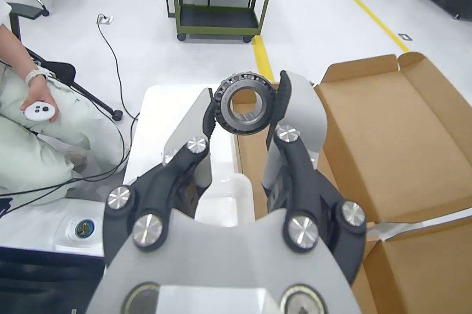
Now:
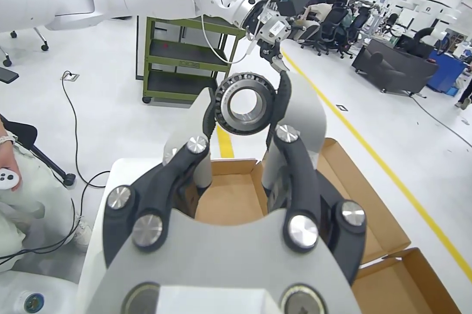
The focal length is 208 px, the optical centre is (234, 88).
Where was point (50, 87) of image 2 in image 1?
[87, 32]
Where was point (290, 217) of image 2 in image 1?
on the gripper
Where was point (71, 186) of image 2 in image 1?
[120, 121]
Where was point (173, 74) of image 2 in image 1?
[206, 8]
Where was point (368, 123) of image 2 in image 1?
[434, 55]
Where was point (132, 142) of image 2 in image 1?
[172, 79]
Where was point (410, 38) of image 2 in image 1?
out of view
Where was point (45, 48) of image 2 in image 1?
out of view
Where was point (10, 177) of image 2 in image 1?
[45, 109]
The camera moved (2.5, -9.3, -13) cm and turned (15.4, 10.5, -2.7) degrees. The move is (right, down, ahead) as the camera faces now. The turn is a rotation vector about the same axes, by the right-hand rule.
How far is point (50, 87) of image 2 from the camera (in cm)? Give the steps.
Same point in image 1: (87, 32)
Lens distortion: too large to triangulate
Estimated depth ≈ 161.4 cm
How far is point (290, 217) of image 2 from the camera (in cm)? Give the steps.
Same point in image 1: it moves with the camera, so can't triangulate
Estimated depth ≈ 5.9 cm
